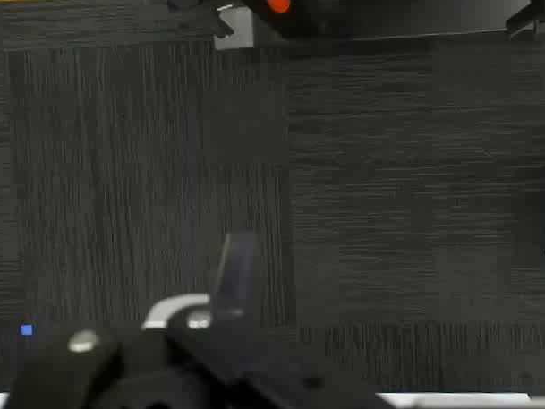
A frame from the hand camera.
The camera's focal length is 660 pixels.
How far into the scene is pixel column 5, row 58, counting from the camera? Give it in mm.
around 1463 mm

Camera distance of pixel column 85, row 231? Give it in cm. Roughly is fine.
around 148 cm

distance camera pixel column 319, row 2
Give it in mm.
around 1331 mm

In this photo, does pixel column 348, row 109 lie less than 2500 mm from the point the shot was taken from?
yes

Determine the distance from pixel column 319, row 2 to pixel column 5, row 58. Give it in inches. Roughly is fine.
around 27 in

